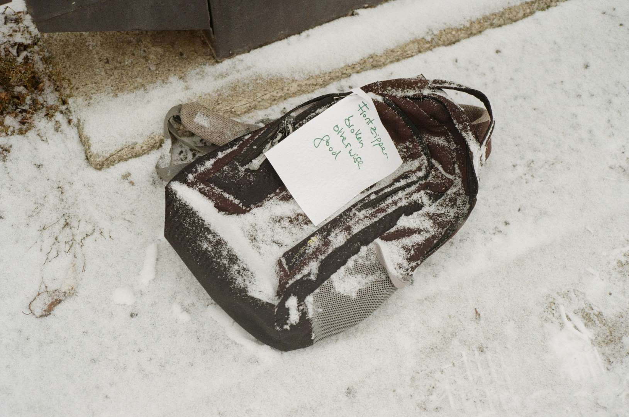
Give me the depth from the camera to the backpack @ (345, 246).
75.5 centimeters
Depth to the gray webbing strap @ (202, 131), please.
80.8 centimeters
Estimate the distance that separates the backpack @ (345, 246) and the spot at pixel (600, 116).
48.4 centimeters
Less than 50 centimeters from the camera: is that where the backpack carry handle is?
no
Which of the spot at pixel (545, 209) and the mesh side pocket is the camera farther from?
the spot at pixel (545, 209)
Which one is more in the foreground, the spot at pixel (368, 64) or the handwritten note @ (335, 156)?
the handwritten note @ (335, 156)
